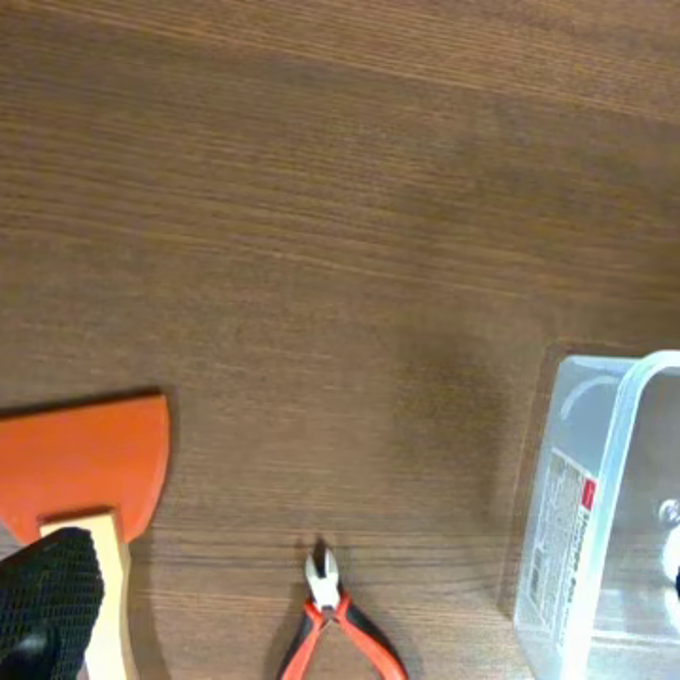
Prompt: how far to the white label from the fingertips
Response: Around 20.6 cm

Prompt: Give the fingertip-relative position of the wooden handle seen at x=110, y=650, gripper frame.
Response: Left: 14.2 cm, down: 20.1 cm and forward: 13.4 cm

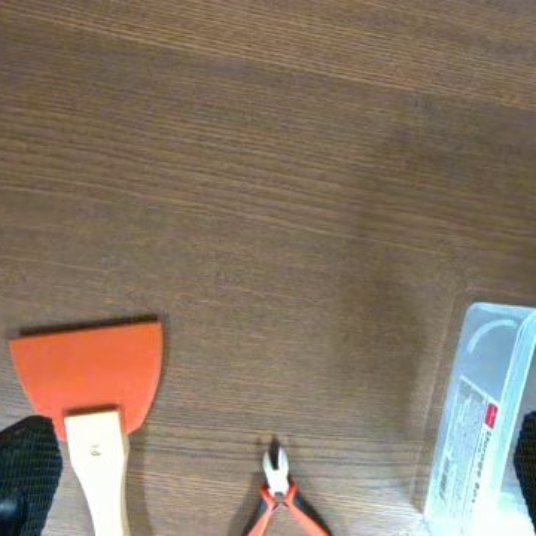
Prompt: how far to the wooden handle seen at x=97, y=438 from the fingertips
Response: Around 25.8 cm

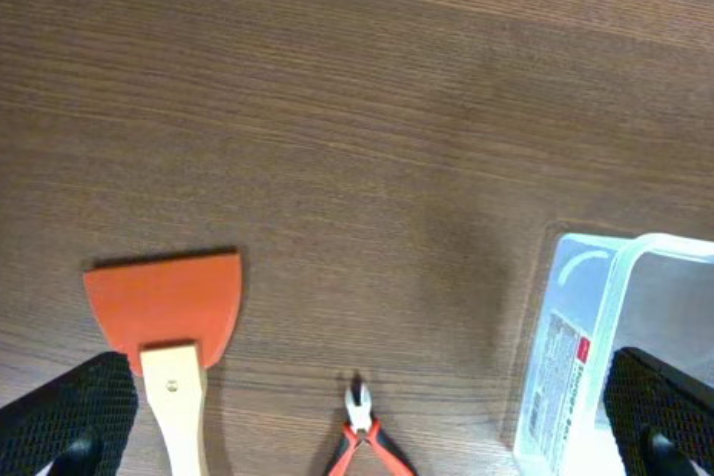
Prompt: how far to the white label from the fingertips
Response: Around 21.4 cm

